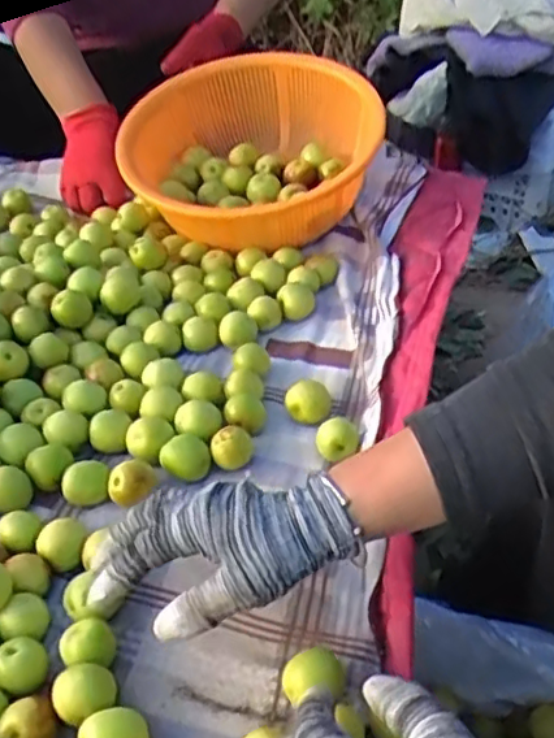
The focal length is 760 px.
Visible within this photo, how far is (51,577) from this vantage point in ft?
1.60

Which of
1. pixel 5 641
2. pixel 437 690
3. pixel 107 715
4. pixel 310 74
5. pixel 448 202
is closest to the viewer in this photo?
pixel 107 715

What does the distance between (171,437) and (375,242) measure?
32.4 centimetres

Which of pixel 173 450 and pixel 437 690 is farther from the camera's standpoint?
pixel 437 690

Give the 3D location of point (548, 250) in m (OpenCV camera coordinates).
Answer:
(0.525, -0.230, 1.464)

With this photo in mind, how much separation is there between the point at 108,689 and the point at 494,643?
30.9 cm

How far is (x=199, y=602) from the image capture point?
395 mm

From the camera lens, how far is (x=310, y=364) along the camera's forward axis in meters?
0.64

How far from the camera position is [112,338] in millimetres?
654

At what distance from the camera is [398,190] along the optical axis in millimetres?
829

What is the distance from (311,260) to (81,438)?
287mm

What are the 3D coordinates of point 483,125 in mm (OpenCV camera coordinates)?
(389, -459, 1443)

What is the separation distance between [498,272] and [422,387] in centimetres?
94.3

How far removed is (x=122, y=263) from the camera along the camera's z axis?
75.1cm

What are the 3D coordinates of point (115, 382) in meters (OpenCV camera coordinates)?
(-0.128, 0.011, 0.614)

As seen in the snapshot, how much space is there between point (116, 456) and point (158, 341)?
0.414 ft

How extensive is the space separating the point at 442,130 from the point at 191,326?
3.346 feet

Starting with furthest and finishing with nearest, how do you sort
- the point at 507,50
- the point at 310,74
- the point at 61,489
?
the point at 507,50 > the point at 310,74 > the point at 61,489

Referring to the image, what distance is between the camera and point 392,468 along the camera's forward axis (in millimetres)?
409

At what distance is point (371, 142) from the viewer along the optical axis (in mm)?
782

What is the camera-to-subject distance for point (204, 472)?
55.1cm

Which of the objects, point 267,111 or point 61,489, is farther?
point 267,111

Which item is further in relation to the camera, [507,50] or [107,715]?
[507,50]
